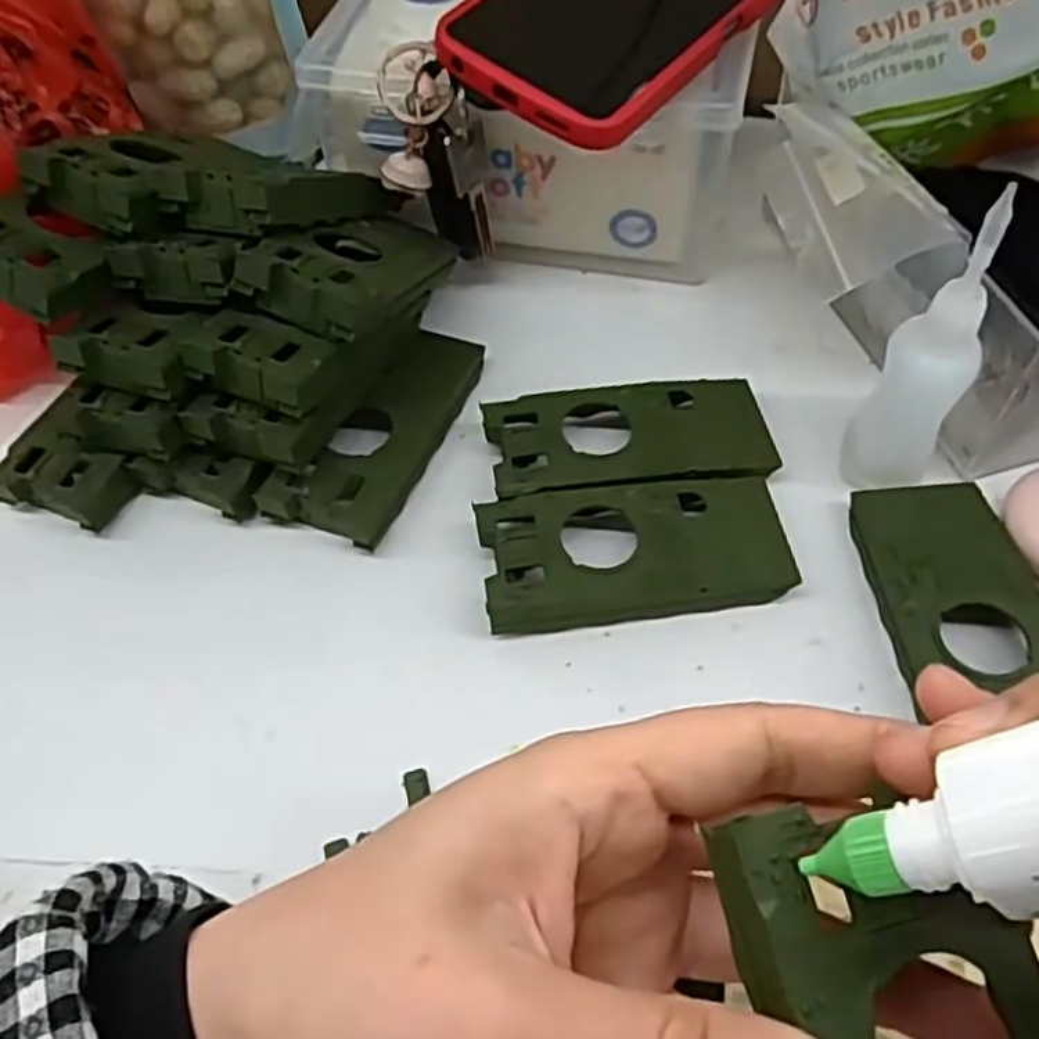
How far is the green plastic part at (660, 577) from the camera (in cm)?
31.2
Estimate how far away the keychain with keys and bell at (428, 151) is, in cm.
36.0
